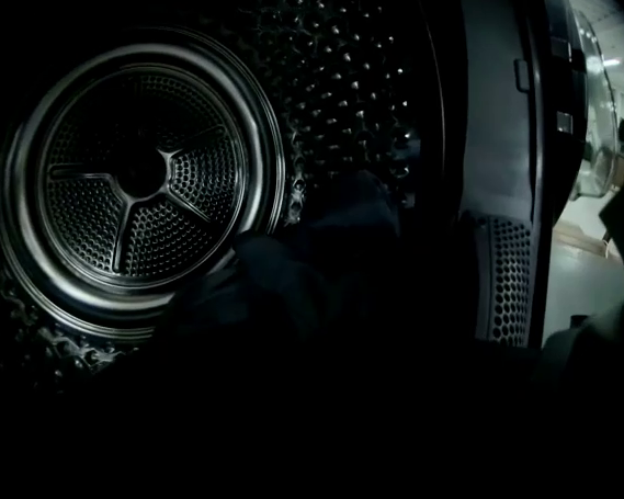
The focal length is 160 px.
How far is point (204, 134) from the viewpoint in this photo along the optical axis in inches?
10.00

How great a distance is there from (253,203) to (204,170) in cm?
12.4

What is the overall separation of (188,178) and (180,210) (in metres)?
0.062

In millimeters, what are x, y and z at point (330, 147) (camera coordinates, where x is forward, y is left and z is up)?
(280, -33, 194)

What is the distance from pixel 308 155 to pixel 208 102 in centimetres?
23.9

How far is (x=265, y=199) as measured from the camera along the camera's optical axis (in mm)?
364

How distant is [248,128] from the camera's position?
295 millimetres

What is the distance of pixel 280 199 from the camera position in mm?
385

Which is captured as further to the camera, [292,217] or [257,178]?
[292,217]

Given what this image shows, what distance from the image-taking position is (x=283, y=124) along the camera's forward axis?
0.311 meters

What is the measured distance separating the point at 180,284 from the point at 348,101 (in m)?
0.456

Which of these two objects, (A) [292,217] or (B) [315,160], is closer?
(B) [315,160]

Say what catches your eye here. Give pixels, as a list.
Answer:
- dark garment (301, 280)

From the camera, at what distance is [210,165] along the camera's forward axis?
11.11 inches

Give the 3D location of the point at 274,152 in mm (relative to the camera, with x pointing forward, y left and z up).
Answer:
(340, 88, 219)

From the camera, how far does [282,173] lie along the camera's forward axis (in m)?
0.367

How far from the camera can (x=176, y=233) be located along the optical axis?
269mm
